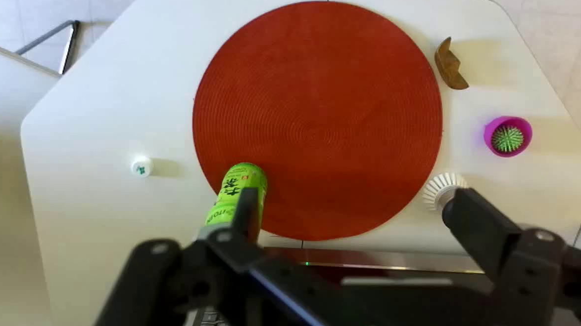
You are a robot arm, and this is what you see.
**Question:** Roughly how much farther back than the purple cup seen at (528,133) is the surface at (55,17) (centimeters)?
**Answer:** 66.0 cm

**Question:** Roughly how much farther back than the round red mat seen at (316,123) is the surface at (572,24) (centimeters)?
**Answer:** 62.7 cm

**Question:** Check: the green spiky ball seen at (508,139) nearer than 100 cm to camera?
**Answer:** yep

**Question:** Is the surface at (104,281) nearer the camera than the surface at (510,46), or is it the reverse?
**Answer:** the surface at (510,46)

**Question:** Can you estimate how far the green spiky ball seen at (508,139) is from the purple cup seen at (528,133) (centimeters)?
**Answer:** 2.8 cm

**Question:** Say the depth of the table seen at (94,115). Measure in centimeters.
**Answer:** 54.7 cm

